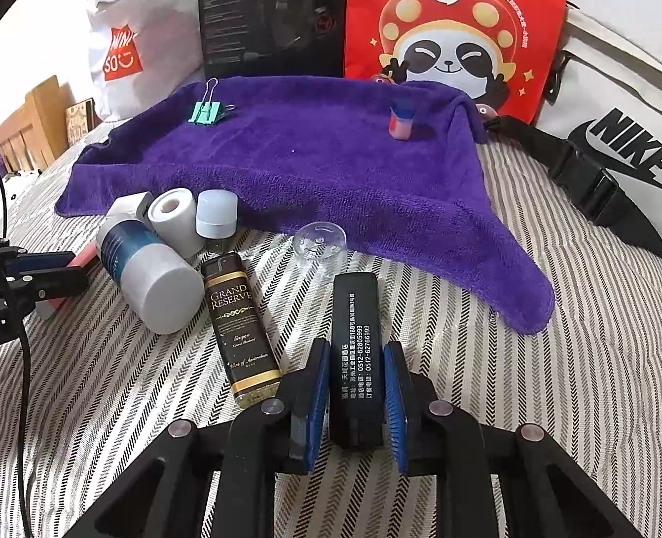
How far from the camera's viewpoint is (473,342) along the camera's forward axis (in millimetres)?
126

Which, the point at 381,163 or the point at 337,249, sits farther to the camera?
the point at 381,163

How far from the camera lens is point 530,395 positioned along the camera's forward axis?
0.107 meters

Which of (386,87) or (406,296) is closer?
(406,296)

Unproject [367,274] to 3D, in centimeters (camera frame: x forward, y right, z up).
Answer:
(14.0, 1.7, -0.3)

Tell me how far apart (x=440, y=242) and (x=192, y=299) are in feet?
0.395

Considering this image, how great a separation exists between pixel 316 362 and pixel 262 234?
9.6cm

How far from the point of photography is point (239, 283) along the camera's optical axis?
141 millimetres

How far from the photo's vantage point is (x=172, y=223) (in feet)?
0.478

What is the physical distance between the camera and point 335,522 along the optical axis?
0.265 feet

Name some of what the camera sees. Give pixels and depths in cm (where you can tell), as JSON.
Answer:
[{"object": "dark miniature bottle", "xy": [241, 332], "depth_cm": 12.4}, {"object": "clear cap", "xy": [319, 243]}, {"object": "black bar", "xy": [353, 356], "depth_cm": 11.5}]

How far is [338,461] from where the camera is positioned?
9.7 centimetres

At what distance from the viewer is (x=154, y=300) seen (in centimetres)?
11.4

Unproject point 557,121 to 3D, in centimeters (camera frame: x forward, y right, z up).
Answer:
(23.0, 24.0, 16.2)

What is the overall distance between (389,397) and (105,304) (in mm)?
164

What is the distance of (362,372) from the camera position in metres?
0.111

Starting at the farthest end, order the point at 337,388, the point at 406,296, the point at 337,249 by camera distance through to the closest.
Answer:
the point at 337,249 > the point at 406,296 > the point at 337,388

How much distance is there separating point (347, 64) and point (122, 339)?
1.103ft
